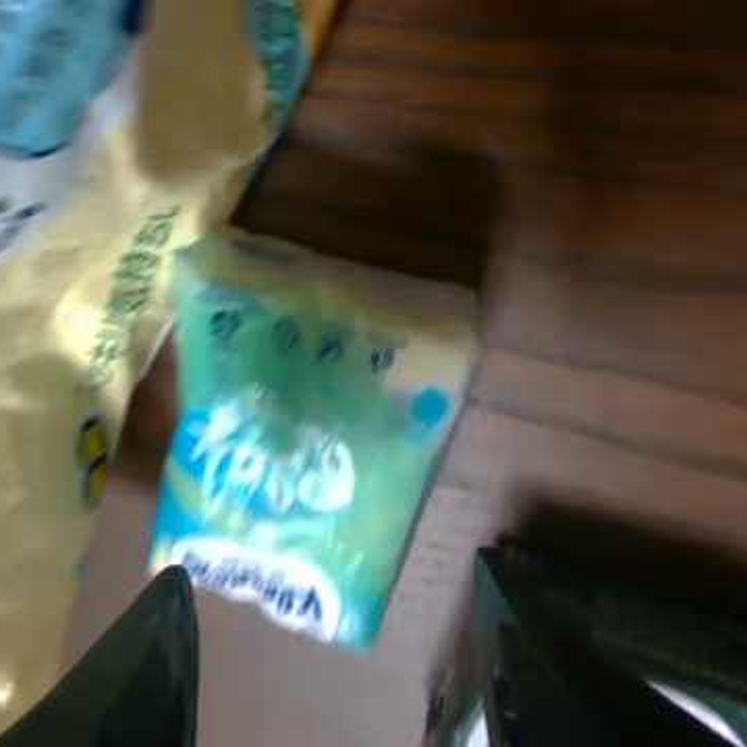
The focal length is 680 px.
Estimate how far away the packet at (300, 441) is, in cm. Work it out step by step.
Actual size ≈ 4.3 cm
Edge pixels: (182, 412), (429, 474)
Apparent size = √((429 − 182)² + (474 − 412)²) = 255 px
Distance = focal length × actual size / apparent size = 680 × 4.3 / 255 = 11.5 cm
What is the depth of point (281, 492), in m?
0.115
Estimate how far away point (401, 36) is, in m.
0.113
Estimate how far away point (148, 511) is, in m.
0.171
